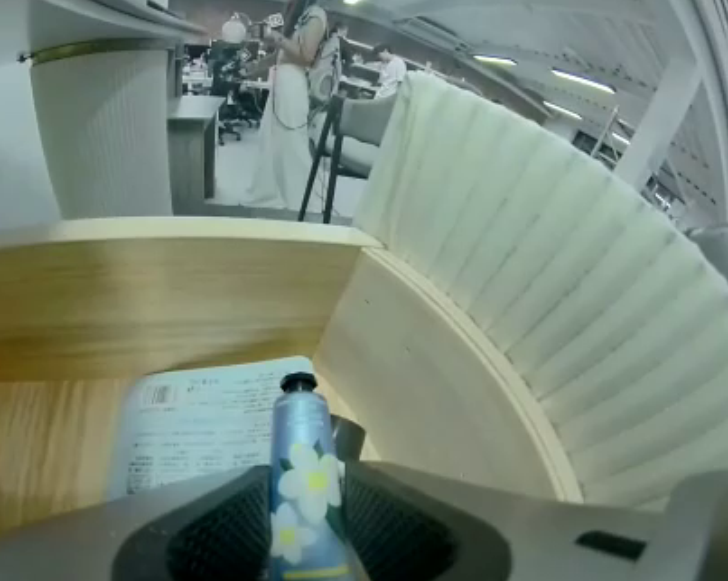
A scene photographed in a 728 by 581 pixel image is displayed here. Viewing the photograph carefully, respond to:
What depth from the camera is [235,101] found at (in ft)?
9.773

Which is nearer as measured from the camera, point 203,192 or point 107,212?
point 107,212

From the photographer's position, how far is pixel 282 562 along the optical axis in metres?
0.064

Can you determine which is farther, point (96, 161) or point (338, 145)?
point (338, 145)

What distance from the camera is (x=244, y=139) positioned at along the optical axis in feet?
10.842

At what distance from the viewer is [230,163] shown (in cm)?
250.4

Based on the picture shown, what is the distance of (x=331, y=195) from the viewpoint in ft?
3.303

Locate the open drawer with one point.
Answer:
(91, 311)

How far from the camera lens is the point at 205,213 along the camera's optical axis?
1231mm

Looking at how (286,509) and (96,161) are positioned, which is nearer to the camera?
(286,509)

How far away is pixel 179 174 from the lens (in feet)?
3.892

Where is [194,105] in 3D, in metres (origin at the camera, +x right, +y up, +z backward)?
(-0.917, 1.130, -1.268)

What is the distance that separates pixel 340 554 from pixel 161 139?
0.761m

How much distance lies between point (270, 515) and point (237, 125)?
4.779 metres

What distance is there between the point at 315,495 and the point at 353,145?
100.9 cm

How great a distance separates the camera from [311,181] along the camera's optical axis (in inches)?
46.09

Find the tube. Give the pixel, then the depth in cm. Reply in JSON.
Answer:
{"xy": [306, 488], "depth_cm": 8.4}

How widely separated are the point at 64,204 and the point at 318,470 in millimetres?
726

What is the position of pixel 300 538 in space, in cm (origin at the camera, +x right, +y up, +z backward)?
(-1.9, -8.8, -7.1)

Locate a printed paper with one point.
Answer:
(190, 426)
